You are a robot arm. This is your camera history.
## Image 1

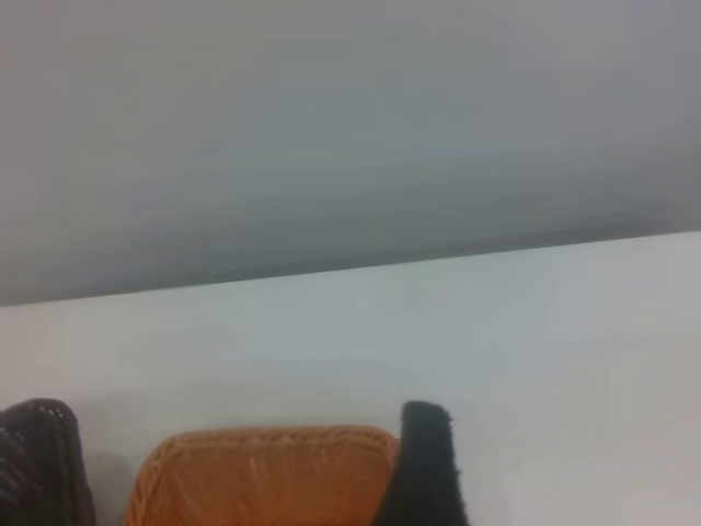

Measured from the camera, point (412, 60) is 633 millimeters away.
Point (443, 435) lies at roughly 111 millimeters from the camera.
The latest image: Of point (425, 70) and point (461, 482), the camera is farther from point (425, 70).
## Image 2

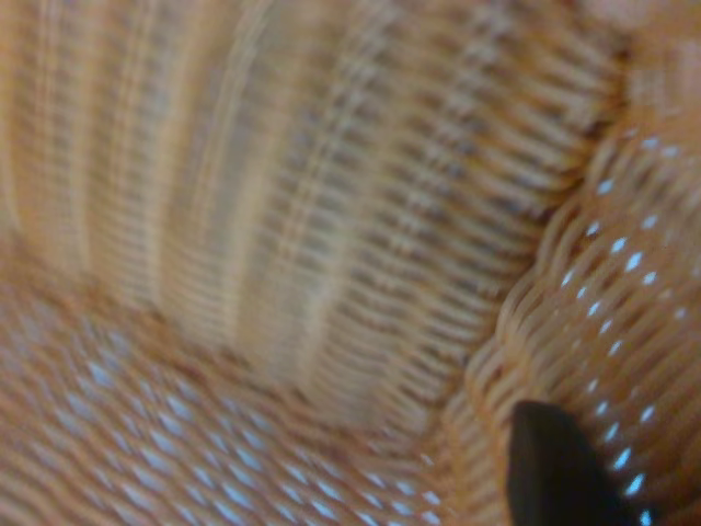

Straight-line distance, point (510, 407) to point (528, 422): 8 millimeters.
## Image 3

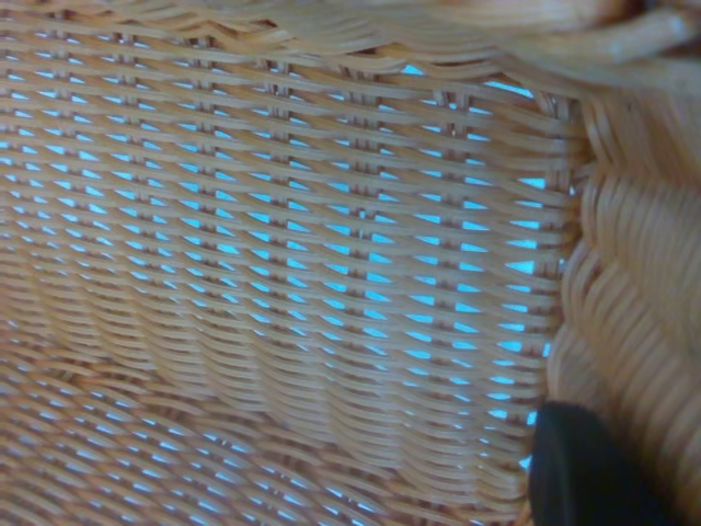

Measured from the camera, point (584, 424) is 111 millimeters away.
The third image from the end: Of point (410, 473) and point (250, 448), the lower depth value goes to point (410, 473).
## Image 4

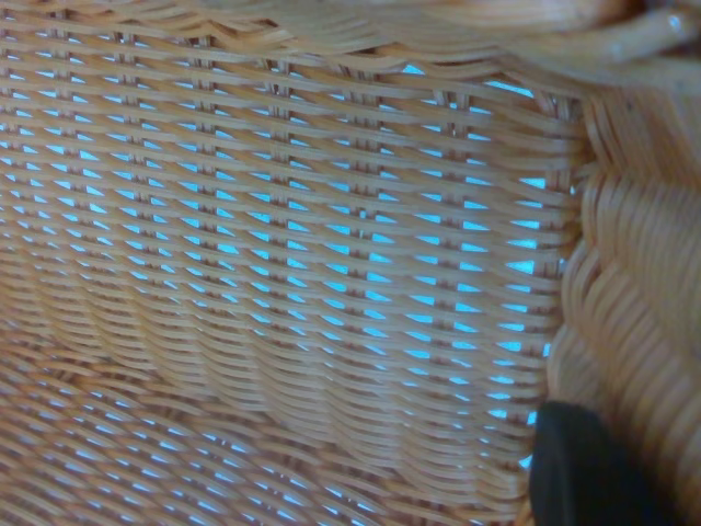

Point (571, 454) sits 102 millimeters from the camera.
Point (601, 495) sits 90 millimeters from the camera.
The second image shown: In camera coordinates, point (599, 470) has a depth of 97 millimeters.
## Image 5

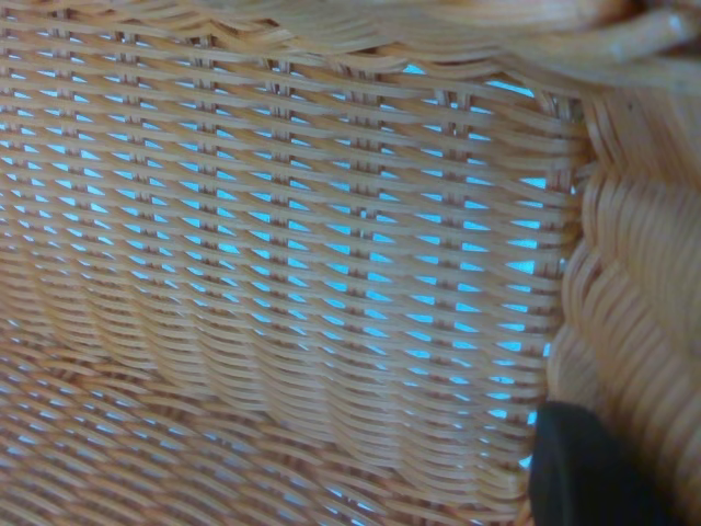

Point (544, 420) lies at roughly 118 millimeters from the camera.
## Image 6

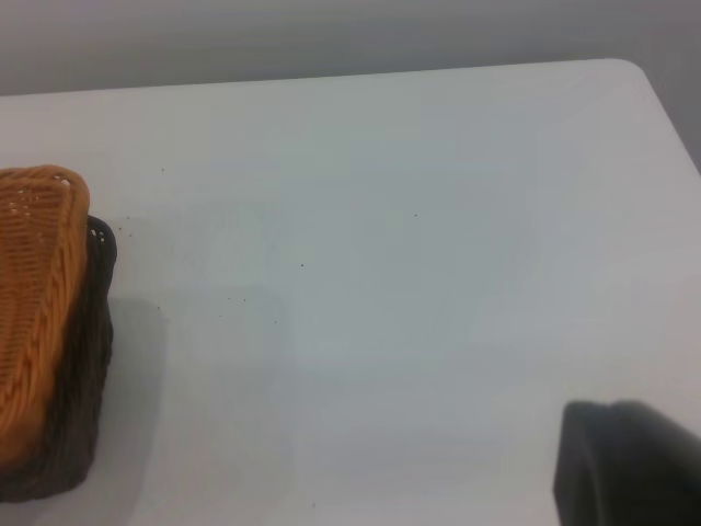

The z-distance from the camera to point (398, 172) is 534 millimeters.
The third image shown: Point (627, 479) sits 94 millimeters from the camera.
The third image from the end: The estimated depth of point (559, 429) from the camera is 111 millimeters.
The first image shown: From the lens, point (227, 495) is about 504 millimeters away.
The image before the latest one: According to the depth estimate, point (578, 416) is 113 millimeters from the camera.
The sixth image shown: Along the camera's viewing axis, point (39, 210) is 384 millimeters out.
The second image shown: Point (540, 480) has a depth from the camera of 95 millimeters.
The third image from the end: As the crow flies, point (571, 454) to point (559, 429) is 9 millimeters.
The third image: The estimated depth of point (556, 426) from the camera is 112 millimeters.
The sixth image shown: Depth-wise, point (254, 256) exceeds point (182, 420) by 76 millimeters.
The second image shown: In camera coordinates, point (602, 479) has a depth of 95 millimeters.
